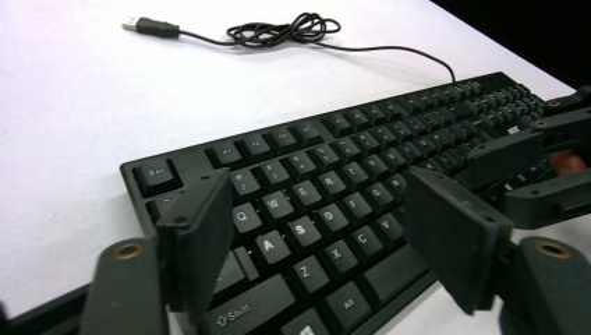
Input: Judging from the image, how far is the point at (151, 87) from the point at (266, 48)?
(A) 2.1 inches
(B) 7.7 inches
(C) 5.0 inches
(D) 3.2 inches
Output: (C)
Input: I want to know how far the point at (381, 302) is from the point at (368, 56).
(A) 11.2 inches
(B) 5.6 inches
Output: (A)
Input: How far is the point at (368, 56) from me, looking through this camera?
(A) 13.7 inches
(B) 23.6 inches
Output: (A)
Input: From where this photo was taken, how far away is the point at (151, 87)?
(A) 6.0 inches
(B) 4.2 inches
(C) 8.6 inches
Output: (C)
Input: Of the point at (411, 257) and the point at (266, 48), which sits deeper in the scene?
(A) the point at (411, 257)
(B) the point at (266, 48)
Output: (B)
